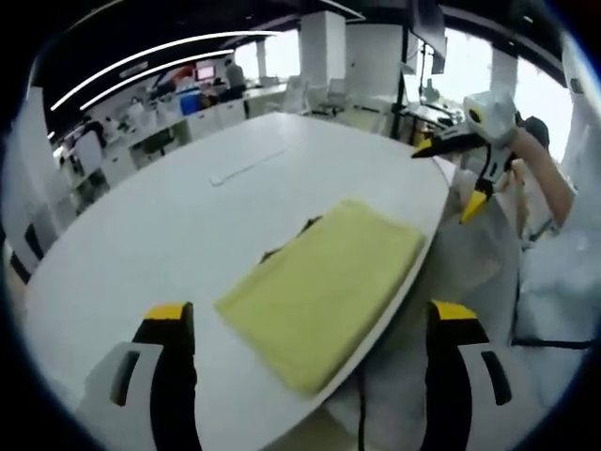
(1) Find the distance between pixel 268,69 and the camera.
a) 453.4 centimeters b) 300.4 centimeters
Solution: a) 453.4 centimeters
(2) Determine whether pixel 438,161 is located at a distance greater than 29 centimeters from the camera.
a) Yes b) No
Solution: a) Yes
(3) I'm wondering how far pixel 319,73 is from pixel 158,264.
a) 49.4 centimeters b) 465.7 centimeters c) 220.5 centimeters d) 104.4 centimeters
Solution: b) 465.7 centimeters
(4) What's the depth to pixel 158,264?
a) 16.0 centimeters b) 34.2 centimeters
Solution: b) 34.2 centimeters
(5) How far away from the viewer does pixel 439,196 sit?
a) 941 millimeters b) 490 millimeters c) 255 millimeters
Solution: b) 490 millimeters
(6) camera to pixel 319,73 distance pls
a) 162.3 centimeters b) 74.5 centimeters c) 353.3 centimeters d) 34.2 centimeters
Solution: c) 353.3 centimeters
